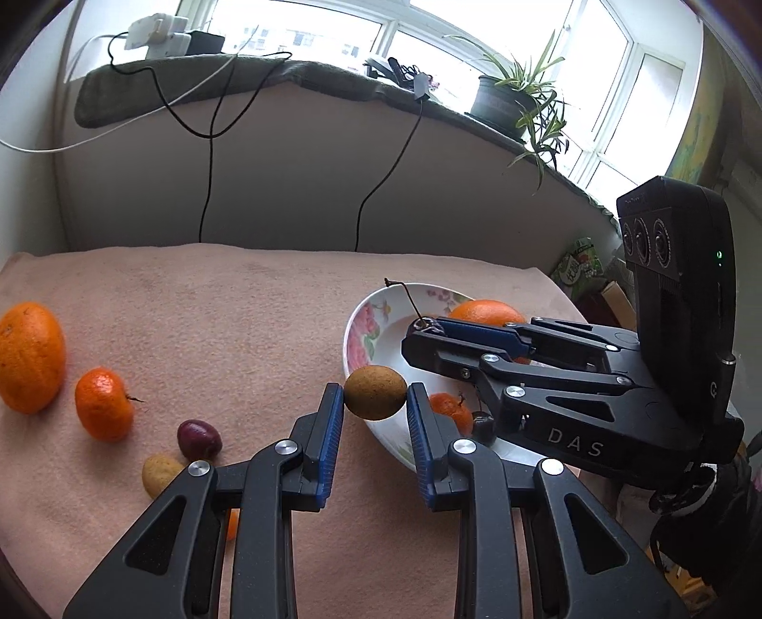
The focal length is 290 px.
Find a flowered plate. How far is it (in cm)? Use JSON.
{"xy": [376, 327], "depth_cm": 21.1}
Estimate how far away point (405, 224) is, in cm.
47.8
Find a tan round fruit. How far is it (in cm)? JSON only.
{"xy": [374, 390], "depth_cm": 11.5}
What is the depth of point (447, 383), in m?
0.21
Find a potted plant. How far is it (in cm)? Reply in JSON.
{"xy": [501, 106], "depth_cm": 42.2}
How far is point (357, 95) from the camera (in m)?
0.30
